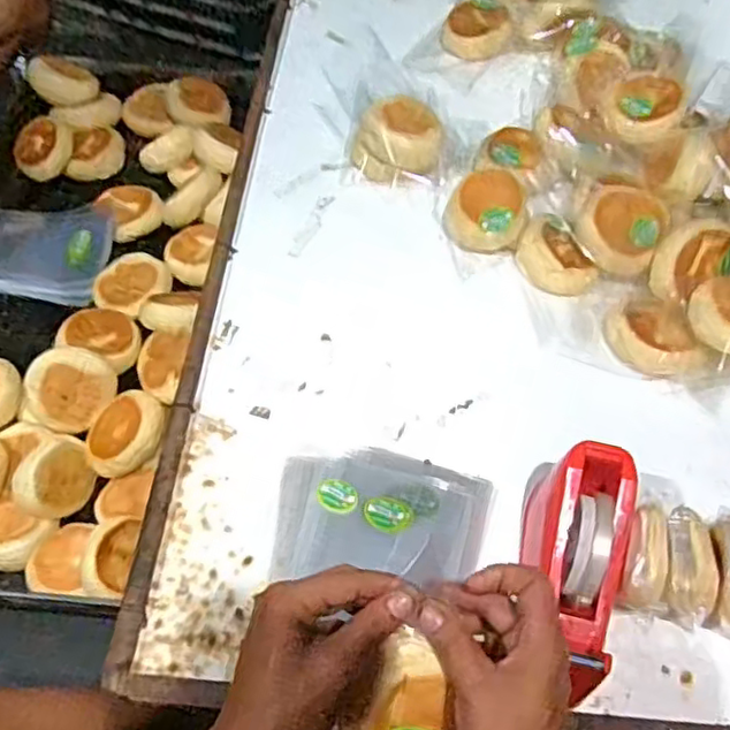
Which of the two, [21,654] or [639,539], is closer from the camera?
[639,539]

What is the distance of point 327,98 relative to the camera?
1.01 metres

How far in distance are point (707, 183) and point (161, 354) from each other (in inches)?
26.23

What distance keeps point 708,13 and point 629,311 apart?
64.2 cm

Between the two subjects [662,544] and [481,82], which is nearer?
[662,544]

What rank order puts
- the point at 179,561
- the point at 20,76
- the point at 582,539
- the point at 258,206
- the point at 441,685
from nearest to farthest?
the point at 441,685
the point at 582,539
the point at 179,561
the point at 258,206
the point at 20,76

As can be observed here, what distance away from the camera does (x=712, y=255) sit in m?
0.80

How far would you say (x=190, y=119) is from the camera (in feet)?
3.89

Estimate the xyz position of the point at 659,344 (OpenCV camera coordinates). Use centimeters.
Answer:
(30.7, -2.0, 76.6)

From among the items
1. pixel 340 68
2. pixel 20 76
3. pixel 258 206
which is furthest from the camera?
pixel 20 76

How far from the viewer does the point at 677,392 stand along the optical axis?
0.75 m

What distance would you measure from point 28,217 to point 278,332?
531 millimetres

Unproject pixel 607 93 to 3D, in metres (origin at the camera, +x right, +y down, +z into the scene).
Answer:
(0.303, -0.335, 0.949)

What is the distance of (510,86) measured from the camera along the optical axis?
102.6cm

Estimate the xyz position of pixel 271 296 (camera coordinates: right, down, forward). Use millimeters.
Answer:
(-104, -74, 836)

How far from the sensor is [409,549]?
0.66 metres

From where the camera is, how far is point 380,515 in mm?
679

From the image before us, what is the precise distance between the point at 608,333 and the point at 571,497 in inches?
9.90

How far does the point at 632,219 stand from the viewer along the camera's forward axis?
2.642 ft

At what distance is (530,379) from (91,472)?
511 millimetres

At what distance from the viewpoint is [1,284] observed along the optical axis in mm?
1034

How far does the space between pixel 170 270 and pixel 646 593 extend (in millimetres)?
717

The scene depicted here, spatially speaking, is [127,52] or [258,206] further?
[127,52]
